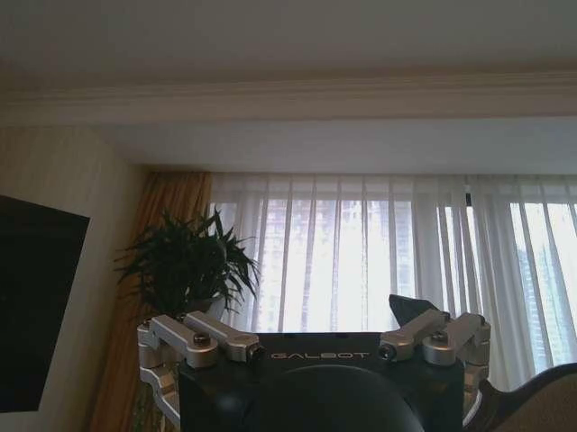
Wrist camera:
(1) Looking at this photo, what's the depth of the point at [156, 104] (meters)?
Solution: approx. 2.063 m
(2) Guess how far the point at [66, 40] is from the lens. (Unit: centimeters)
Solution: approx. 179.6 cm
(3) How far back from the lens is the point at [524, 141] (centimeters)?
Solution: approx. 200.4 cm
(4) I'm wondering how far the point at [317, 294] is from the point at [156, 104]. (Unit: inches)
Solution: approx. 62.2 in
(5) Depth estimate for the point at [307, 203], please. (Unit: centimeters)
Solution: approx. 269.8 cm
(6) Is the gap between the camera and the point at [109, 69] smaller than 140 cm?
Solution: no
